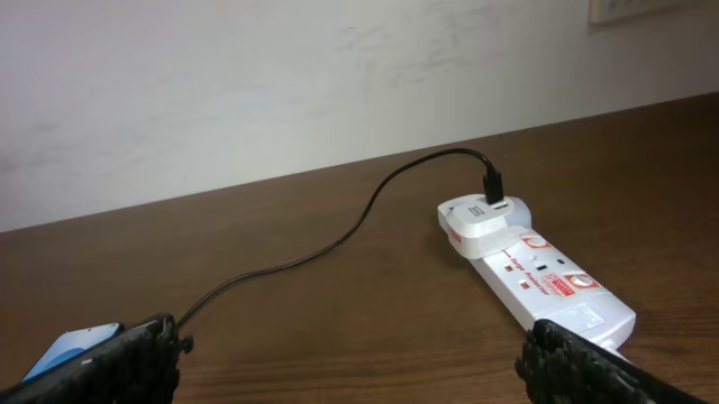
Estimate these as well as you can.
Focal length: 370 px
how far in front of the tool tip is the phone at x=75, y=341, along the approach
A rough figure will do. 8 in along the approach axis.
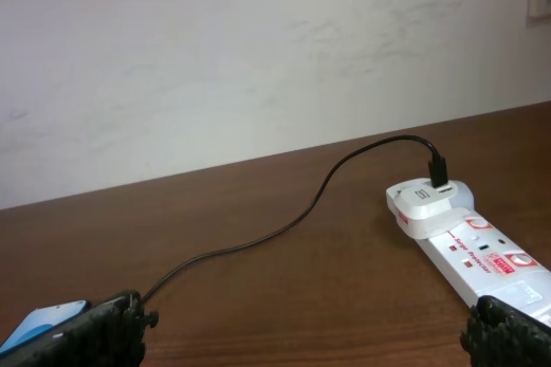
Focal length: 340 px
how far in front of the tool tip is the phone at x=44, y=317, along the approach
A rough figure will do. 8 in along the approach axis.
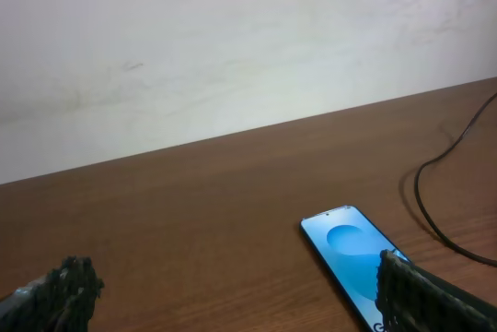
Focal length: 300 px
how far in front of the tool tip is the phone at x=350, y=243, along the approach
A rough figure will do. 7 in along the approach axis.
